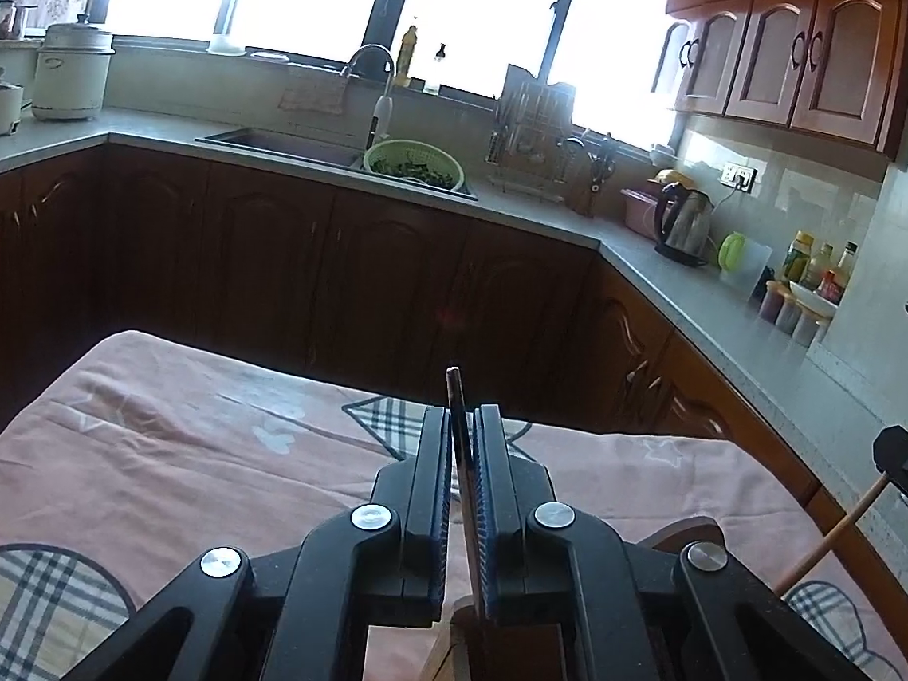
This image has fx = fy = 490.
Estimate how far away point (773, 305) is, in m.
1.03
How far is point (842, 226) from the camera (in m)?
1.02
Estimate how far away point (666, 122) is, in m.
1.93
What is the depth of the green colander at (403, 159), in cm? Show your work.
Actual size ≈ 31.4 cm
Edges: (366, 151), (464, 173)
Apparent size = √((464 - 366)² + (173 - 151)²) = 100 px
Distance from the camera = focal length · actual size / apparent size = 490 · 31.4 / 100 = 153.9 cm
